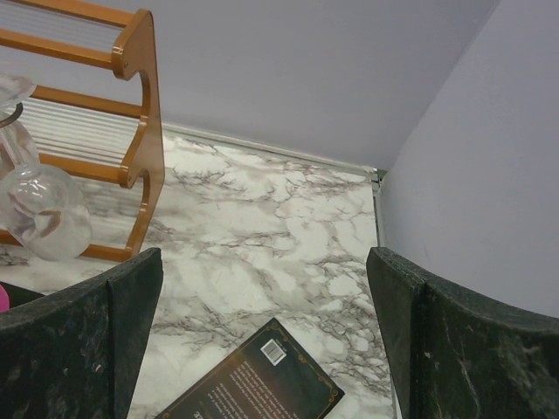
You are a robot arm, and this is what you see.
Seen from the camera, of the spot at pixel [28, 290] and the spot at pixel [326, 58] the further one is the spot at pixel [326, 58].
The spot at pixel [110, 232] sits 552 millimetres from the camera.
From the spot at pixel [106, 192] to the spot at pixel [171, 294] it is 225 millimetres.
The distance from the spot at pixel [110, 232] to the spot at pixel [326, 58] is 467 millimetres.
The depth of the spot at pixel [171, 294] is 515 millimetres.
The scene depth at the spot at pixel [377, 71] is 608 millimetres.
The depth of the spot at pixel [427, 290] is 95 millimetres.
The distance between the camera and the spot at pixel [106, 192] comes out to 594 millimetres.
